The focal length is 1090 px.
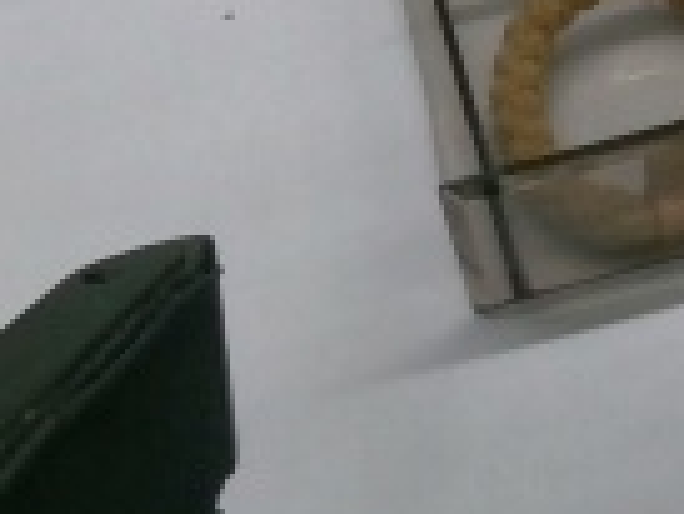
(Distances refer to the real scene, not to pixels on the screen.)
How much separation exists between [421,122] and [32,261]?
0.066 metres

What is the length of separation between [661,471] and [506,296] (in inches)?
1.33

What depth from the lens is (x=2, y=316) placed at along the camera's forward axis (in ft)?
0.594

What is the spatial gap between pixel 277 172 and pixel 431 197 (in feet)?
0.089

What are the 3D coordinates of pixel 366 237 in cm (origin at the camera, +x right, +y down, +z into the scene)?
(0.4, -0.3, 17.2)

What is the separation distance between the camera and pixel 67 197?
0.193 metres

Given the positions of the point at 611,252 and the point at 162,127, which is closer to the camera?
the point at 611,252

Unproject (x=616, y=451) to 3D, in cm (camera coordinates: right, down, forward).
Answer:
(3.6, 2.6, 14.0)

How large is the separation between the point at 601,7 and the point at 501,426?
0.082 metres

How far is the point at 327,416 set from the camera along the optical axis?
156mm

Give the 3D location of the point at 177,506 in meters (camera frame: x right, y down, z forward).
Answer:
(-0.012, 0.019, 0.086)

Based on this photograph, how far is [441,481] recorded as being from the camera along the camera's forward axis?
14.5cm

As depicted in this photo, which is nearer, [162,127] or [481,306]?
[481,306]

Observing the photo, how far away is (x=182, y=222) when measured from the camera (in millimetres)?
183

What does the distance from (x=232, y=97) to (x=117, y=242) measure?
33mm

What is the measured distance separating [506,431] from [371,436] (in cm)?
1.9

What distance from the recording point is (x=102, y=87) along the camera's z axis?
0.207 metres

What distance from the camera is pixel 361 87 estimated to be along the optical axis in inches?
7.52

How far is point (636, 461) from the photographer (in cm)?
13.9

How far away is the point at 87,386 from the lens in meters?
0.075
